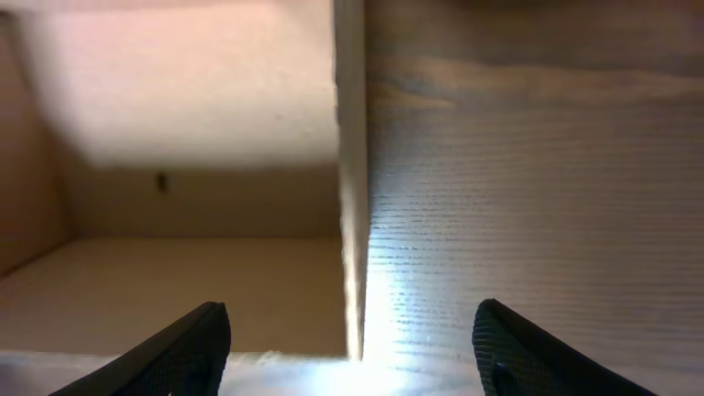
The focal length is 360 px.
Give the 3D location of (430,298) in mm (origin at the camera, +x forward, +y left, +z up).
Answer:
(224, -52, -64)

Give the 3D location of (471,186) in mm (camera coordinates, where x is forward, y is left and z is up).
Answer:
(201, -69, 6)

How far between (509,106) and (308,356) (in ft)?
0.511

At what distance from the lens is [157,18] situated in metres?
0.184

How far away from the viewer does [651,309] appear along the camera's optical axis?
8.52 inches

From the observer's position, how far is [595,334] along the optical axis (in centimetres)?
22.4

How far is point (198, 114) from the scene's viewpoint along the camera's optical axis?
0.198m

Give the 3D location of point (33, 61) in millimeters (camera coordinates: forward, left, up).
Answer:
(194, 173, 74)

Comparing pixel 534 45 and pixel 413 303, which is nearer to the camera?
pixel 534 45

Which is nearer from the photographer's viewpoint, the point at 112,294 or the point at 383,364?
the point at 112,294

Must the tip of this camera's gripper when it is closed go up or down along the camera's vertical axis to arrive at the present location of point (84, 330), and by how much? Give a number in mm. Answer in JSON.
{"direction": "down", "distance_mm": 18}

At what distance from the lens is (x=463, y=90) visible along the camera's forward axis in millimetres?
185

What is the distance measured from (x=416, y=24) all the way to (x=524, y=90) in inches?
2.56

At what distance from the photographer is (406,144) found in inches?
7.71

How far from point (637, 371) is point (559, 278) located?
9.0 centimetres

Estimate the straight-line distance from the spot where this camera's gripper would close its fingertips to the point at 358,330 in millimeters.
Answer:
28

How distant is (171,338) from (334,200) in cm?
14.1

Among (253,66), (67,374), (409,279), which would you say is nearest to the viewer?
(253,66)

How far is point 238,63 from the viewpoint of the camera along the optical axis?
0.188 m

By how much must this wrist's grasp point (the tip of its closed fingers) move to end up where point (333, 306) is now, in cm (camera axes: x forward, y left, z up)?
(5.0, 0.6, -1.0)

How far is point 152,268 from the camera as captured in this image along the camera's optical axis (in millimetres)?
184

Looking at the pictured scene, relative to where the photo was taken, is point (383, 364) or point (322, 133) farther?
point (383, 364)

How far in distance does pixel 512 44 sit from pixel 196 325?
0.604 feet

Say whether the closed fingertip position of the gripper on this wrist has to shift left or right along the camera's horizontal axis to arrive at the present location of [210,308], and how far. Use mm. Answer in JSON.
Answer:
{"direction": "left", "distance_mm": 34}

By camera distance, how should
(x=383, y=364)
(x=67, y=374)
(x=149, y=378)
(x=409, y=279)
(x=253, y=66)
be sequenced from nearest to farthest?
(x=149, y=378)
(x=253, y=66)
(x=409, y=279)
(x=383, y=364)
(x=67, y=374)

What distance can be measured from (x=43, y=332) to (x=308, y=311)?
0.105 m

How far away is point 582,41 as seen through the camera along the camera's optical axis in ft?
0.573
